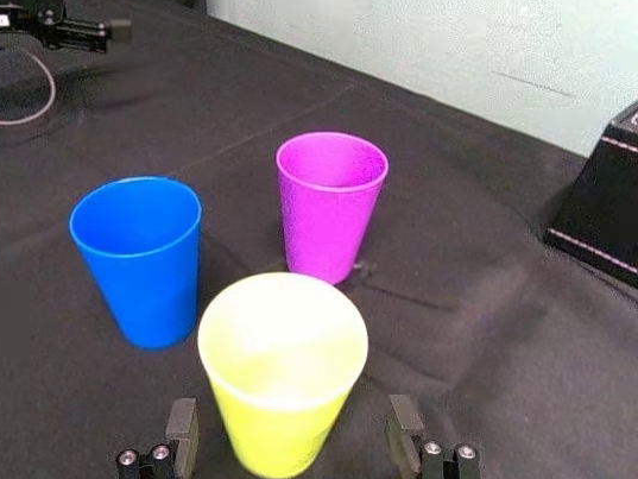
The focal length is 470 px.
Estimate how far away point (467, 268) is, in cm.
32.3
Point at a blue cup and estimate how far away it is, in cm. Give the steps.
Pixel: (134, 226)
Edges: (135, 177), (135, 344)
Span in the image = 344 - 177 = 167 px
True span: about 9.2 cm
Distance = focal length * true span / span in the image = 470 * 9.2 / 167 = 25.9 cm
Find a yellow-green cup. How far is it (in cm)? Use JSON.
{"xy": [283, 339], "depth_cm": 21.3}
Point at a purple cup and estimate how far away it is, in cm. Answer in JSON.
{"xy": [333, 172], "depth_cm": 30.6}
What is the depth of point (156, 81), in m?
0.546
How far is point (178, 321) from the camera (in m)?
0.258
